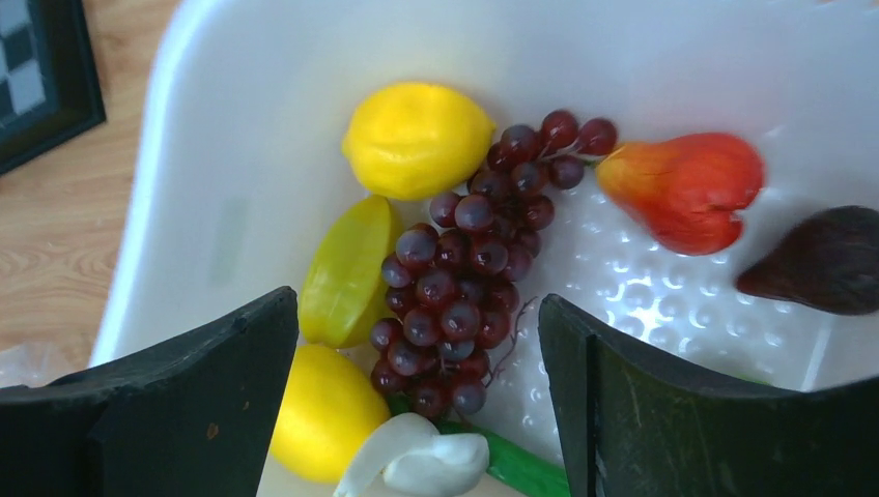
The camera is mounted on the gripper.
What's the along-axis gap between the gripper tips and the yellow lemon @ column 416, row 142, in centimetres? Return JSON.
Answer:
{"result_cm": 10.8}
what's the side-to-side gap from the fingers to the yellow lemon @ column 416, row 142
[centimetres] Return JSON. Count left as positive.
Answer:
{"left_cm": 0.4}
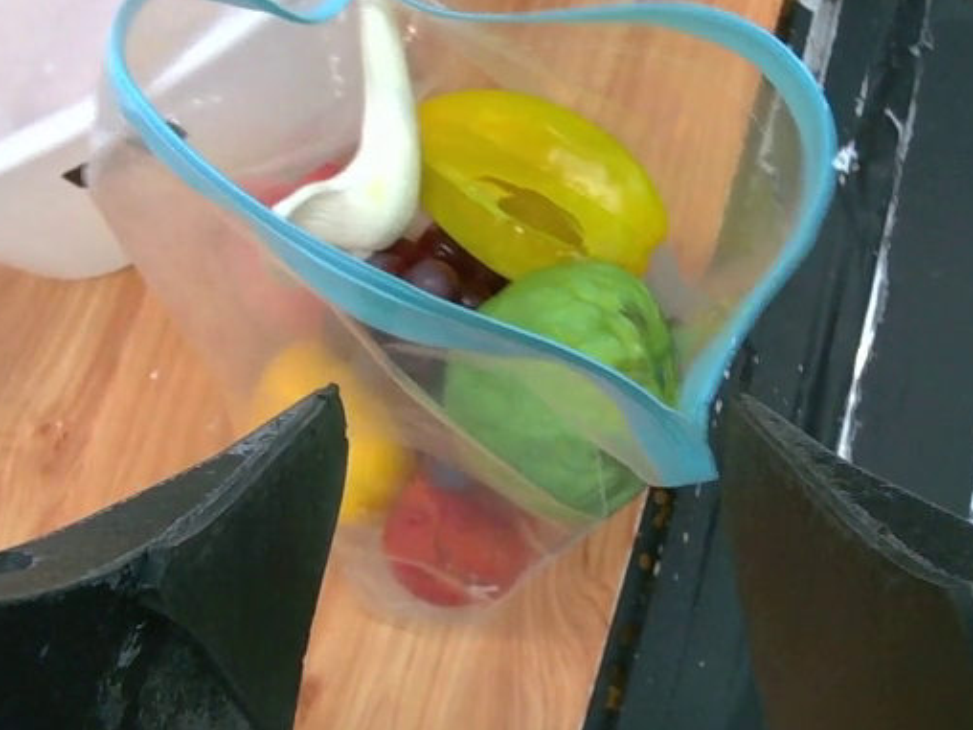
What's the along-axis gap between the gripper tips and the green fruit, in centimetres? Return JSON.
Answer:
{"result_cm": 6.3}
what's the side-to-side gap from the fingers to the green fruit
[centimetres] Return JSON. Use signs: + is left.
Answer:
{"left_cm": -1.4}
